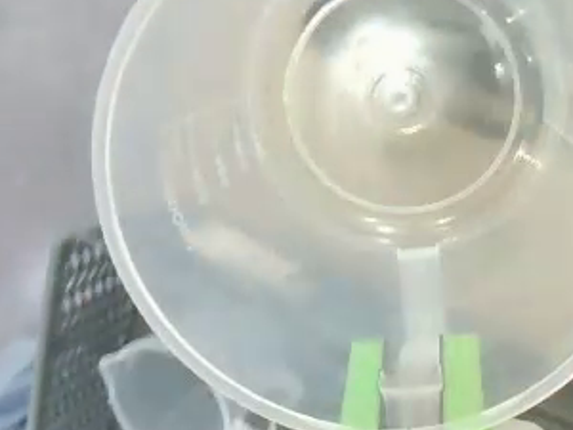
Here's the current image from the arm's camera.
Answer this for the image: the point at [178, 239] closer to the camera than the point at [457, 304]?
yes

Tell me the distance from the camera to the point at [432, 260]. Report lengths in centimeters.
17.6 cm

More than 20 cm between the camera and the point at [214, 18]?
no

